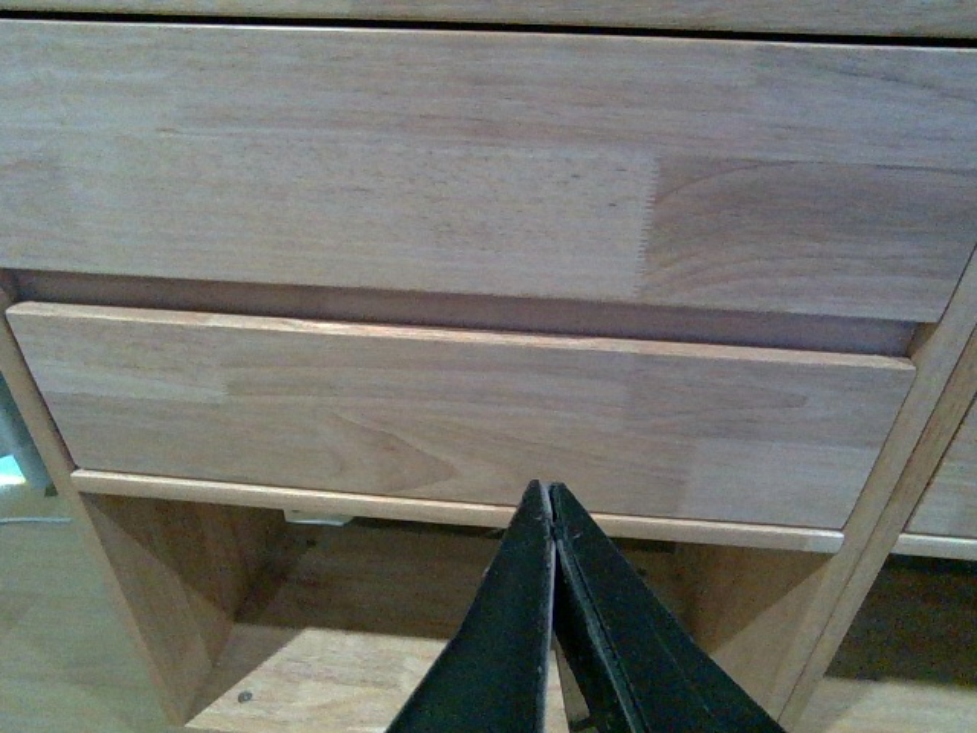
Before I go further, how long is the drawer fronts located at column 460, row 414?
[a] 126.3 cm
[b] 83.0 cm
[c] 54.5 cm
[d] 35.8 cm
c

